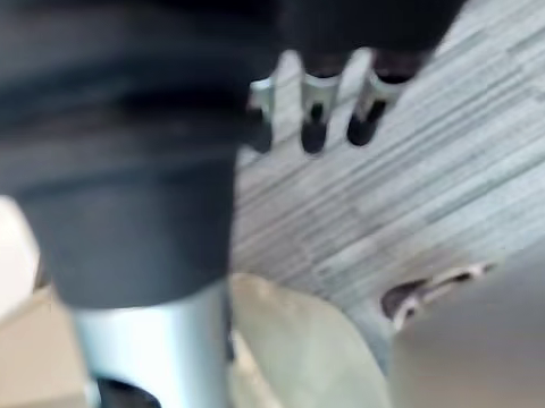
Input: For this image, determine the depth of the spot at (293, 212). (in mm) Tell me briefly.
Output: 610 mm or so.
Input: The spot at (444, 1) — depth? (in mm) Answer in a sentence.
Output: Its depth is about 82 mm.
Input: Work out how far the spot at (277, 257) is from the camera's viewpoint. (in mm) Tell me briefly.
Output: Looks like 596 mm.
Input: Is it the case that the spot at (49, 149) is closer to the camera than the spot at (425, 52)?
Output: Yep
